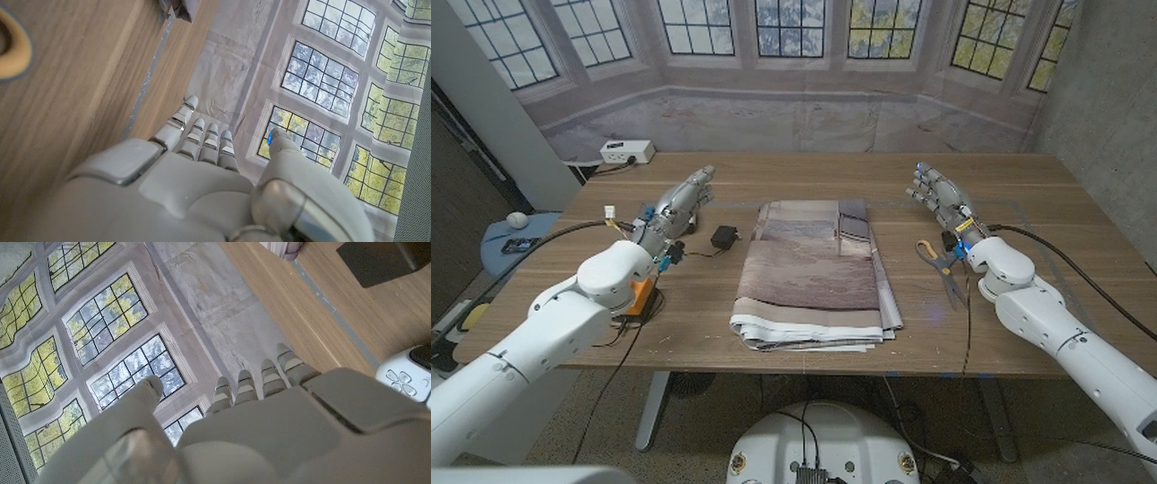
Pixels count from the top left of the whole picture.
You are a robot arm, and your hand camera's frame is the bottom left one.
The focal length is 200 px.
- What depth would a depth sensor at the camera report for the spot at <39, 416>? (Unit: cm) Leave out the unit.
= 67.2
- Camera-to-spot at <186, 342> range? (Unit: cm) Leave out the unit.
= 57.4
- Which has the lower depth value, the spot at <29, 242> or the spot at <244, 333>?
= spot at <244, 333>
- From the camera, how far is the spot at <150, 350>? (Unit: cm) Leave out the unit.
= 58.6
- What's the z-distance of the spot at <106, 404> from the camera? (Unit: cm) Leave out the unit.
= 60.2
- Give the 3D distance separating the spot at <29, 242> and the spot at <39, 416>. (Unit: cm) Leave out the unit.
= 76.2
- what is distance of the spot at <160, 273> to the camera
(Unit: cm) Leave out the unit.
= 61.5
